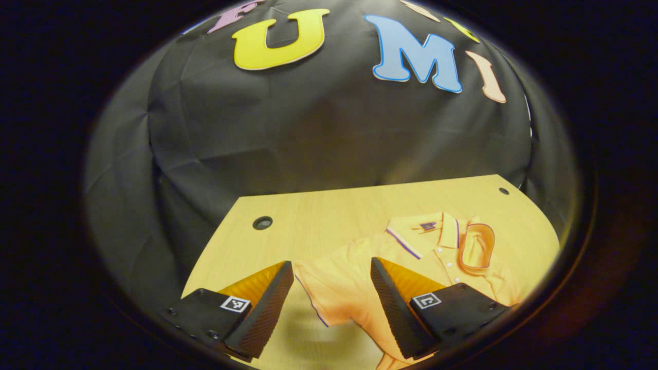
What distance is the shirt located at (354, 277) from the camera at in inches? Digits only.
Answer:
9.2
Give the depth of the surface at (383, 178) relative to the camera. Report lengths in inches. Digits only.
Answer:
20.6
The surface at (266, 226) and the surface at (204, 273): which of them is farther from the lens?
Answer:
surface at (266, 226)
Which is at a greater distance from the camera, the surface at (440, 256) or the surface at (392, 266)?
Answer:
surface at (440, 256)
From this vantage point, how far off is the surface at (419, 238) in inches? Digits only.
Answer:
11.5
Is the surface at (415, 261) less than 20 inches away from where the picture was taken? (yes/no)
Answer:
yes
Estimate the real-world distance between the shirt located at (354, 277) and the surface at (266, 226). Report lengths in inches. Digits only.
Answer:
10.2
